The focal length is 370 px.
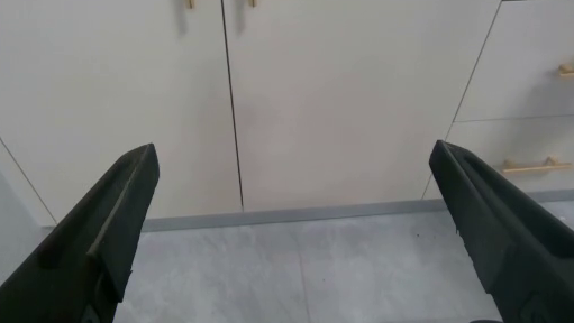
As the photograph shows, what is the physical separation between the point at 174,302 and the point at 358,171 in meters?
0.501

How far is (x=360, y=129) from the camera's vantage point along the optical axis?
0.707m

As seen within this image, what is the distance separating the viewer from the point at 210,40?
0.549 m

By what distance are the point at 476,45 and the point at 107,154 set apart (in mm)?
672

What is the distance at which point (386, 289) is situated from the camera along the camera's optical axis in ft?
2.732

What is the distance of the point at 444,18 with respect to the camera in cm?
57.3

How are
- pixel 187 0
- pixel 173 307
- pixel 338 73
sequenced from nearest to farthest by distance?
pixel 187 0 < pixel 338 73 < pixel 173 307

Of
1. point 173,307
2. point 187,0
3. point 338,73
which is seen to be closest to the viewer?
point 187,0

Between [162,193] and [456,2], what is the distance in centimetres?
63.3

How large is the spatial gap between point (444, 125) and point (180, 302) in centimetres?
67.2

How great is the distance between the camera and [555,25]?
0.613 meters

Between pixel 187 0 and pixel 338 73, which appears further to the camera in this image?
pixel 338 73

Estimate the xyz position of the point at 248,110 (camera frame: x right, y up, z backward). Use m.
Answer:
(-0.068, 0.091, -0.646)

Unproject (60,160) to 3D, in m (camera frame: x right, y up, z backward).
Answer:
(-0.424, 0.002, -0.661)

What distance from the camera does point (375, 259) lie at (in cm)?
88.7

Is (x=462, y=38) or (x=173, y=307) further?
(x=173, y=307)

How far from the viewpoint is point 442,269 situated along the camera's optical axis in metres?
0.872

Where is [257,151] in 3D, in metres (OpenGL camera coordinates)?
(-0.057, 0.020, -0.716)

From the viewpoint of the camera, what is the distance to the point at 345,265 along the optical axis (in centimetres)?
87.6

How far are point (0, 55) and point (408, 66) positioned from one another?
0.633 meters

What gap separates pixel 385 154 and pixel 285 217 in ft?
1.051

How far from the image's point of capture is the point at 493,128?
2.476 feet
